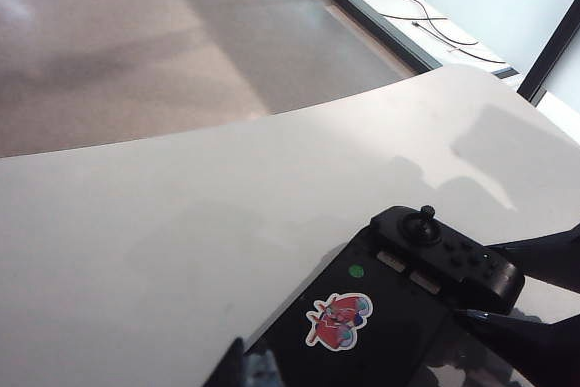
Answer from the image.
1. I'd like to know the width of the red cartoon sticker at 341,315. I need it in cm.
Best guess: 3.5 centimeters.
